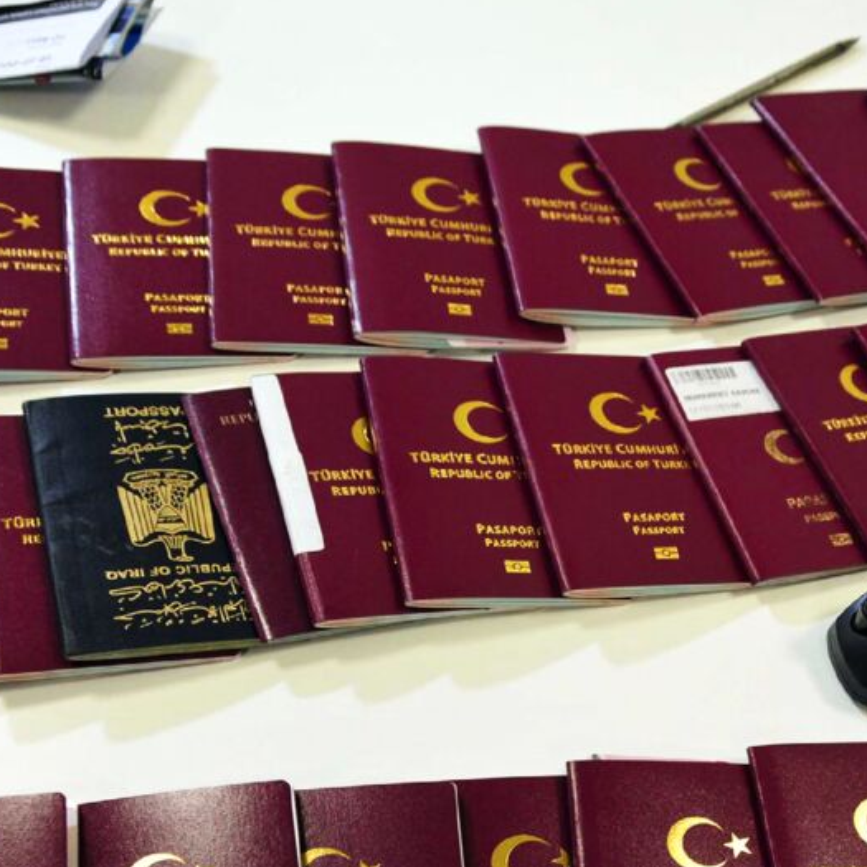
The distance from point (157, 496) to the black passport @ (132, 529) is 0.8 inches.
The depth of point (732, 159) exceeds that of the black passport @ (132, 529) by 7.0 inches.
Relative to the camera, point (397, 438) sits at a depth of 25.5 inches.
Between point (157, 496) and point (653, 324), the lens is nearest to point (157, 496).
